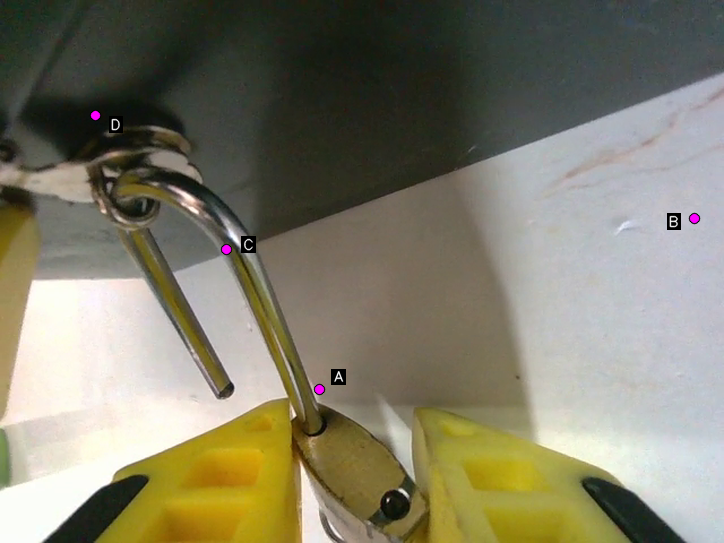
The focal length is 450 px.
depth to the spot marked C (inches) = 3
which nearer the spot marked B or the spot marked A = spot marked B
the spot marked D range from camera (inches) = 2
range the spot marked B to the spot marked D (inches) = 3
